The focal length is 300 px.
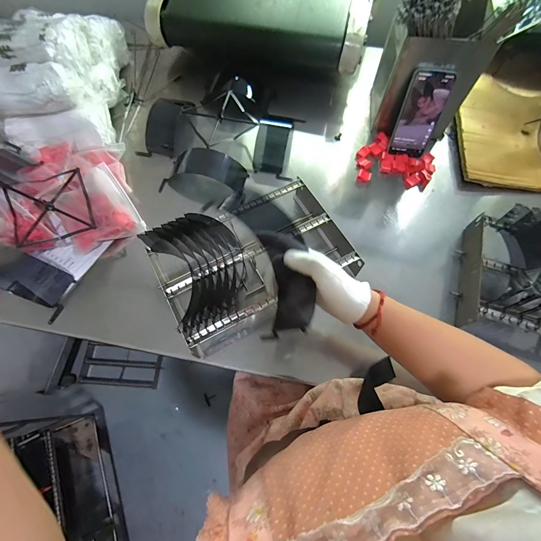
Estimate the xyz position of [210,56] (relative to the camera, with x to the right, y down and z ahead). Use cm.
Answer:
(-13.8, -49.2, 68.3)

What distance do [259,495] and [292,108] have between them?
0.760 meters

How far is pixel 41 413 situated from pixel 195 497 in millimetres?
638

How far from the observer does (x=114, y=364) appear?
4.033ft

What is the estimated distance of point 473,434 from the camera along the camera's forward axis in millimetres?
230

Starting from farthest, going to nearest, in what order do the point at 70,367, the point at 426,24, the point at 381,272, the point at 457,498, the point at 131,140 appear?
the point at 70,367 > the point at 381,272 > the point at 131,140 > the point at 426,24 > the point at 457,498

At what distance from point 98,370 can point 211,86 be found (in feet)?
3.758

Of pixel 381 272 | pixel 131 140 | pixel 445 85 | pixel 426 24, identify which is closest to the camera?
pixel 426 24

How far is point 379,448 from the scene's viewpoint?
9.74 inches

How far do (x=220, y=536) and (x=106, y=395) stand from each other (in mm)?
1216

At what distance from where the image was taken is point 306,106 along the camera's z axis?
2.395ft

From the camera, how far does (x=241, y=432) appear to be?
49.7 cm

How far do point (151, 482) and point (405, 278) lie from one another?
1198 millimetres

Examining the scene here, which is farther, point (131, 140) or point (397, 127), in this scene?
point (131, 140)

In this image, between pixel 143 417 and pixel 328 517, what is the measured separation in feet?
4.018

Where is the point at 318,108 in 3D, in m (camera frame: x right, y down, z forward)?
(0.118, -0.401, 0.736)

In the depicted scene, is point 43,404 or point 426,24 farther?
point 43,404

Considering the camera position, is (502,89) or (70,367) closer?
(502,89)

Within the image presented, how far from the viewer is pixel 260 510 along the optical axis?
0.747 ft

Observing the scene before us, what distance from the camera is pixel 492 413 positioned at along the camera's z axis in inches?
9.96

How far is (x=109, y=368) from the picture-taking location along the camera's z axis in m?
1.226

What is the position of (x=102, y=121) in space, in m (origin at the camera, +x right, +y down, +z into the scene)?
(-0.350, -0.309, 0.617)

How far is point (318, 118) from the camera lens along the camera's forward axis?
753mm
